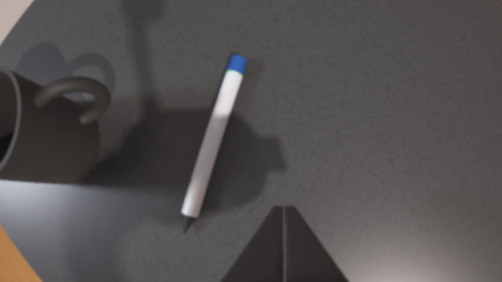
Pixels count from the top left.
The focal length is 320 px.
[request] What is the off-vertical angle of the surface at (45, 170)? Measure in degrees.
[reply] 0
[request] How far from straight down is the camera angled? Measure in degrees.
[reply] 10
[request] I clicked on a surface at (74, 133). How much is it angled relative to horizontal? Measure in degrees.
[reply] 90
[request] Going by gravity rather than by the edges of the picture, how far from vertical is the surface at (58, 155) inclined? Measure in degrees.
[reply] 0
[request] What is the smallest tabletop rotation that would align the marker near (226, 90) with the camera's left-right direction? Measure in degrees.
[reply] 73
